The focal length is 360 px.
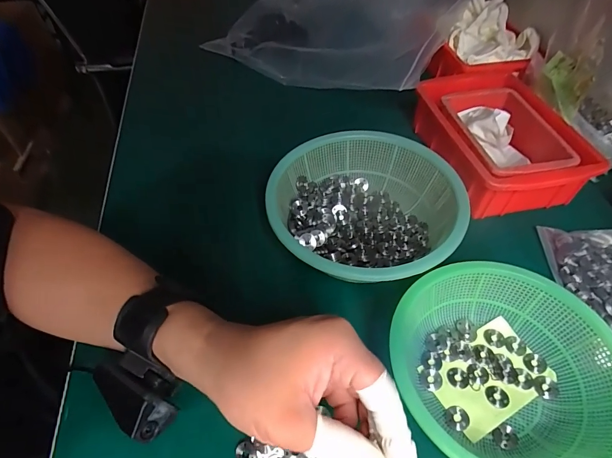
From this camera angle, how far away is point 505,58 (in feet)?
1.717

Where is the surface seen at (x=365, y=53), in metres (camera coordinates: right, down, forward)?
(0.088, -0.260, 0.550)

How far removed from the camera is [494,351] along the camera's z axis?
0.986 feet

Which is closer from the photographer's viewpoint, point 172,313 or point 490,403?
point 172,313

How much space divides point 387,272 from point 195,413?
0.608 ft

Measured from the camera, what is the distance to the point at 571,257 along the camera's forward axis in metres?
0.357

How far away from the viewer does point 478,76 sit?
504 mm

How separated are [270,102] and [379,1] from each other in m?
0.247

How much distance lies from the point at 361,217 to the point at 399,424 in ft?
0.795

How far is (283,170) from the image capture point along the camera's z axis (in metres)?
0.379

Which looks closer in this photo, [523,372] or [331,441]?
[331,441]

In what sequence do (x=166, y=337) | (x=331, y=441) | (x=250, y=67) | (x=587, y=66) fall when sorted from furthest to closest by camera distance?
(x=250, y=67)
(x=587, y=66)
(x=166, y=337)
(x=331, y=441)

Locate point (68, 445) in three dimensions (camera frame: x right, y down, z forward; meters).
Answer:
(-0.174, 0.159, 0.256)

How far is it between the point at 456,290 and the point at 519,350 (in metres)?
0.072

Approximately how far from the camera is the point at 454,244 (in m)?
0.310

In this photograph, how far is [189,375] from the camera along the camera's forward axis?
0.213 m

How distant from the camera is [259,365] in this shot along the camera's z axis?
0.643 feet

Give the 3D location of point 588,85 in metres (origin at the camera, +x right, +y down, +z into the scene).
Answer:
(0.321, -0.162, 0.418)

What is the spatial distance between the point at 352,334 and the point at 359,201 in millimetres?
230

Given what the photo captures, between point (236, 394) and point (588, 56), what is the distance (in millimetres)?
525

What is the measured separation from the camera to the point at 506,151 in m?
0.459

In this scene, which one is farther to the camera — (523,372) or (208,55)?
(208,55)

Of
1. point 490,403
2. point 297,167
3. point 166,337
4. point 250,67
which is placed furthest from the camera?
point 250,67
